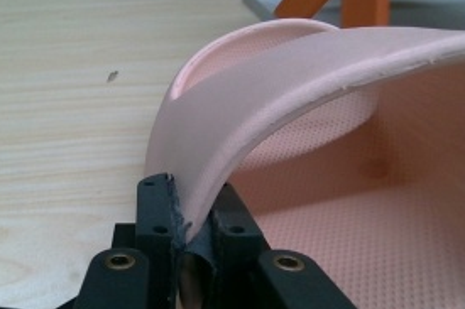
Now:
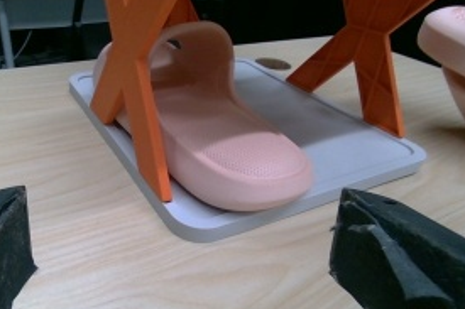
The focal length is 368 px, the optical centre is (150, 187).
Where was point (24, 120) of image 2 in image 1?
[201, 22]
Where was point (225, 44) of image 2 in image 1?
out of view
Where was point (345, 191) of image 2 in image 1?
on the gripper
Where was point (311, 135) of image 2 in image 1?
out of view
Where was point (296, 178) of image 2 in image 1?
out of view
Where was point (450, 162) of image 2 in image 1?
out of view
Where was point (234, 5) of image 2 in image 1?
out of view
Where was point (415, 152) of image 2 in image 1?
out of view
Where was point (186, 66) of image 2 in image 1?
out of view
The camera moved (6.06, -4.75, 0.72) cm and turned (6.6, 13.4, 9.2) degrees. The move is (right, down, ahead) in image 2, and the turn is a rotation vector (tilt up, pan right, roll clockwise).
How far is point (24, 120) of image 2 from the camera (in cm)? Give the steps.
In image 1: (201, 22)
Lens distortion: small
Without the rotation = (201, 22) rotated by (-6.6, -13.4, -9.2) degrees = (92, 71)
Parallax in x = 92 - 24 = 68 px
Pixels from centre = 92 - 150 = -58 px
Depth = (focal length · move right - pixels from centre · move ahead) / parallax = (368 · 6.06 - (-58) · 0.72) / 68 = (2230.08 - (-41.76)) / 68 = 2271.84 / 68 = 33.4 cm
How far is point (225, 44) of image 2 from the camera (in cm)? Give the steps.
In image 1: out of view, so can't triangulate
Estimated depth ≈ 29.4 cm
